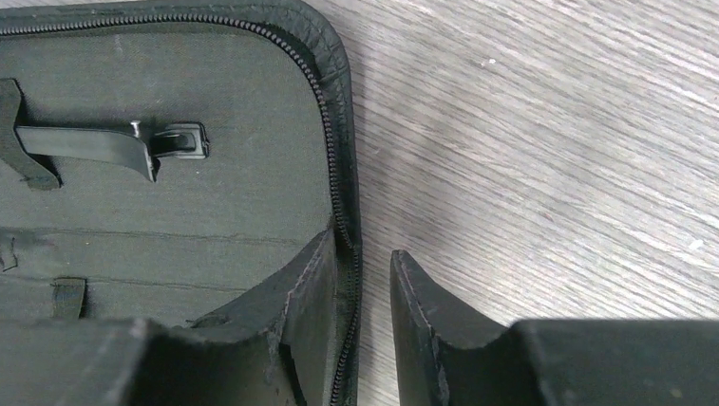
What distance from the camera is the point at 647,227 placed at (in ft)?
0.454

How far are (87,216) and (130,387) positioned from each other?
0.561 ft

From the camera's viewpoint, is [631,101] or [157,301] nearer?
[631,101]

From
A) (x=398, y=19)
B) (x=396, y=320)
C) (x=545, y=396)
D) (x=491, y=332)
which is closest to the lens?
(x=545, y=396)

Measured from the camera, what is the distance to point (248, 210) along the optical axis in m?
0.159

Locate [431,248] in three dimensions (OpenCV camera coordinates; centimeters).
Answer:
(2.7, 1.7, 15.4)

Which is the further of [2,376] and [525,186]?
[525,186]

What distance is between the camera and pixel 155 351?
3.5 cm

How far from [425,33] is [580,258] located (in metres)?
0.096

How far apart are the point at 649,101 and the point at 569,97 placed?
0.96 inches

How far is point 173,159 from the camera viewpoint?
15.8cm

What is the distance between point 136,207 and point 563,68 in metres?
0.167

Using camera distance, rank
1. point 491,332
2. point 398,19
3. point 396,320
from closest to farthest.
point 491,332, point 396,320, point 398,19

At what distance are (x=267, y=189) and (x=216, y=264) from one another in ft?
0.131

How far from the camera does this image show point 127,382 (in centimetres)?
3.2

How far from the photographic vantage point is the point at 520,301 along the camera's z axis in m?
0.152

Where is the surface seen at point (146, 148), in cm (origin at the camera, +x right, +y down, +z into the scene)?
(-7.6, -1.9, 14.6)

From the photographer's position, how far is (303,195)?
15.3 cm

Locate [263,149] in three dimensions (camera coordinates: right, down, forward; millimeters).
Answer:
(-35, -20, 151)

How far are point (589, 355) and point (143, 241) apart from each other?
0.578 feet

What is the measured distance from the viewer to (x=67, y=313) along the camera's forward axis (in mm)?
183

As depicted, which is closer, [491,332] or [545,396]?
[545,396]

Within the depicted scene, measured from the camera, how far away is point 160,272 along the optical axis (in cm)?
17.2
